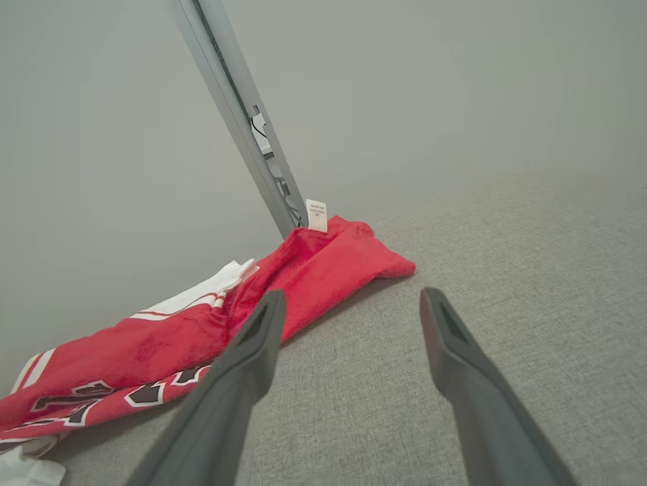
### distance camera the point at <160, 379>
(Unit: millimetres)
229

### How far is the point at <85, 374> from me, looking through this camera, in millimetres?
224

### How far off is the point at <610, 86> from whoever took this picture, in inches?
23.5

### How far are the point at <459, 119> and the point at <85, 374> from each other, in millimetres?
655

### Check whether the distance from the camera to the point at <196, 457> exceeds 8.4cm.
nope

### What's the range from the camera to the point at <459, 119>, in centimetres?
61.9

